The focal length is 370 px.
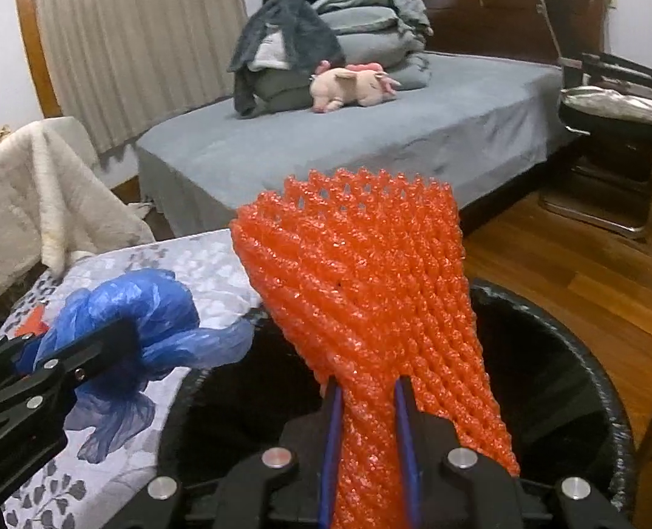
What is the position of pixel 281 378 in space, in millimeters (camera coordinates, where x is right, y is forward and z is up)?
(-41, 322, -101)

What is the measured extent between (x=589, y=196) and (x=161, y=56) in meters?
2.69

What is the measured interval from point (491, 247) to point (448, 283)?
1.14m

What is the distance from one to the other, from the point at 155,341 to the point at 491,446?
15.4cm

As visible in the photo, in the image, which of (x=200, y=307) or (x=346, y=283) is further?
(x=200, y=307)

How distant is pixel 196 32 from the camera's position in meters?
2.19

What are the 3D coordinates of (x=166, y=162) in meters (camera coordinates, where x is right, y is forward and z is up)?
(-0.623, 1.313, 0.399)

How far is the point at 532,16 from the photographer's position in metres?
1.57

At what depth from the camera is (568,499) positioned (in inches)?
2.04

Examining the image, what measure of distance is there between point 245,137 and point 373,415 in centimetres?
119.3

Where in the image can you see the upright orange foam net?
[367, 313]

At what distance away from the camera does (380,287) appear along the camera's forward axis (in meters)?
0.13

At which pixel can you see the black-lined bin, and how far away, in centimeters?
[580,361], 22.6 centimeters

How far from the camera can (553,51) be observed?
1.57 metres

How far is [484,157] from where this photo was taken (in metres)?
1.10

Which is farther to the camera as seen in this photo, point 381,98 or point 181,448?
point 381,98

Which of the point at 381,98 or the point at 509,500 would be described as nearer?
the point at 509,500

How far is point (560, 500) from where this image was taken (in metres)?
0.05

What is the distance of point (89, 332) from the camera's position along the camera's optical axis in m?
0.14
